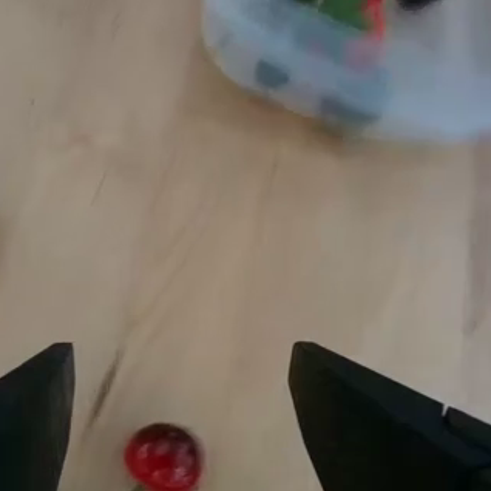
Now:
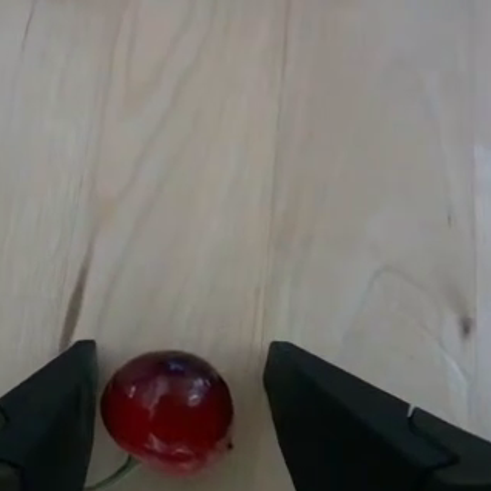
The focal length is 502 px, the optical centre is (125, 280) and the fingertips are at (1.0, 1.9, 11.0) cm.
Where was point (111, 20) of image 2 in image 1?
[153, 194]
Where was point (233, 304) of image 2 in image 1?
[209, 400]
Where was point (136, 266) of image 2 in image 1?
[148, 367]
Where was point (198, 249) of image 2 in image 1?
[188, 363]
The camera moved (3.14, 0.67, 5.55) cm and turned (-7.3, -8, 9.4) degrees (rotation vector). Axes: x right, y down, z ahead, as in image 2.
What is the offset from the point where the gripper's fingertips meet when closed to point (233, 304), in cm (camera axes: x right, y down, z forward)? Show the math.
In image 1: (209, 400)
Lens distortion: small
Corrected for the turn = (209, 400) rotated by (7.3, 8, -9.4) degrees = (294, 316)
Disparity in x = 294 - 233 = 61 px
Pixels from centre = 294 - 125 = 169 px
Depth = (focal length * move right - pixels from centre * move ahead) / disparity = (502 * 3.14 - 169 * 5.55) / 61 = (1576.28 - 937.95) / 61 = 638.33 / 61 = 10.5 cm
Right of the camera = (x - centre x) * depth / focal length = (233 - 125) * 10.5 / 502 = 2.3 cm
Down from the camera = (y - centre y) * depth / focal length = (304 - 280) * 10.5 / 502 = 0.5 cm
From the fingertips = (right, down, depth) - fingertips = (2.3, 0.5, 10.5) - (1.0, 1.9, 11.0) = (1.3, -1.4, -0.5) cm
Between the fingers? maybe
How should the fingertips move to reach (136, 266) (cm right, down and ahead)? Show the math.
In image 1: (148, 367)
Lens distortion: small
Corrected for the turn = (148, 367) rotated by (7.3, 8, -9.4) degrees = (227, 293)
Disparity in x = 227 - 136 = 91 px
Pixels from centre = 227 - 125 = 102 px
Depth = (focal length * move right - pixels from centre * move ahead) / disparity = (502 * 3.14 - 102 * 5.55) / 91 = (1576.28 - 566.1) / 91 = 1010.18 / 91 = 11.1 cm
Right of the camera = (x - centre x) * depth / focal length = (136 - 125) * 11.1 / 502 = 0.2 cm
Down from the camera = (y - centre y) * depth / focal length = (266 - 280) * 11.1 / 502 = -0.3 cm
From the fingertips = (right, down, depth) - fingertips = (0.2, -0.3, 11.1) - (1.0, 1.9, 11.0) = (-0.8, -2.2, 0.1) cm
Between the fingers? no
